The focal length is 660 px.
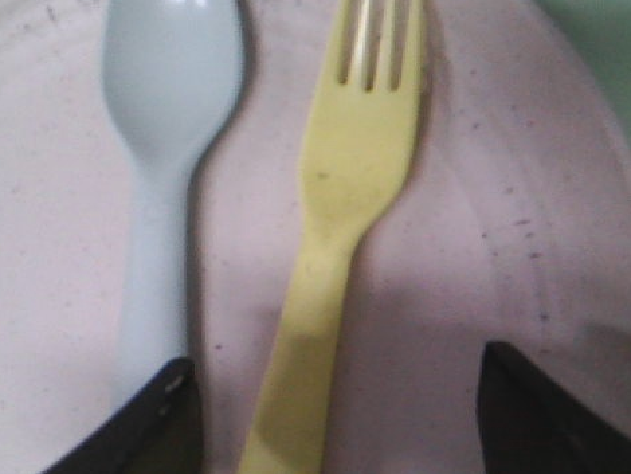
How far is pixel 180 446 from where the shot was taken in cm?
9.8

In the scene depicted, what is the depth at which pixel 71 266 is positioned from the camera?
15.2 cm

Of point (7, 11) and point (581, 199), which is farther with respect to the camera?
point (7, 11)

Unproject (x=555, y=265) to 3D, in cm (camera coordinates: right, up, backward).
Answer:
(5.1, -0.6, -14.1)

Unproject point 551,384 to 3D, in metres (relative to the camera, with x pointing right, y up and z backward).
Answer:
(0.034, -0.021, -0.096)

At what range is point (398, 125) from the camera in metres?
0.14

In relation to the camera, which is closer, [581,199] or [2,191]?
[581,199]

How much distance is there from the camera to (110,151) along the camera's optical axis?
153 mm

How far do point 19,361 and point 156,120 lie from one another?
0.06 metres

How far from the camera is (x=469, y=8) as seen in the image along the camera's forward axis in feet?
0.44

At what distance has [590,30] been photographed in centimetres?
14.9

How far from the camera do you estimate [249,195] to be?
150 millimetres

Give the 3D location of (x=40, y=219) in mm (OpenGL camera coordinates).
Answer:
(-63, 4, -154)

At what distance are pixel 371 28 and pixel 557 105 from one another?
0.149 ft

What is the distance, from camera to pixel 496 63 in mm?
137

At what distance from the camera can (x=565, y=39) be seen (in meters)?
0.15

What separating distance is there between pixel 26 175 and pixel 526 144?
113 mm

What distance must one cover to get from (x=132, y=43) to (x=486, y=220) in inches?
3.44

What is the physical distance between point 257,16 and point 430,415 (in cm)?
9.7

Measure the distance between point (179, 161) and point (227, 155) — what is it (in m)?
0.01
